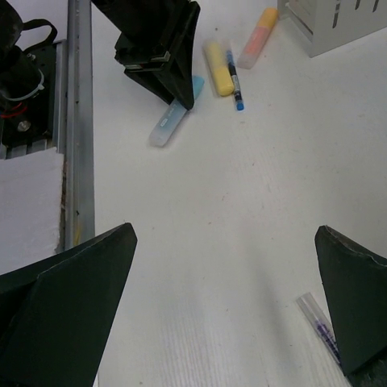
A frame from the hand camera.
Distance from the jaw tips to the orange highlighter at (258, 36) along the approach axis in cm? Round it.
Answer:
40
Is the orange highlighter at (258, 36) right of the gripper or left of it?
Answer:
right
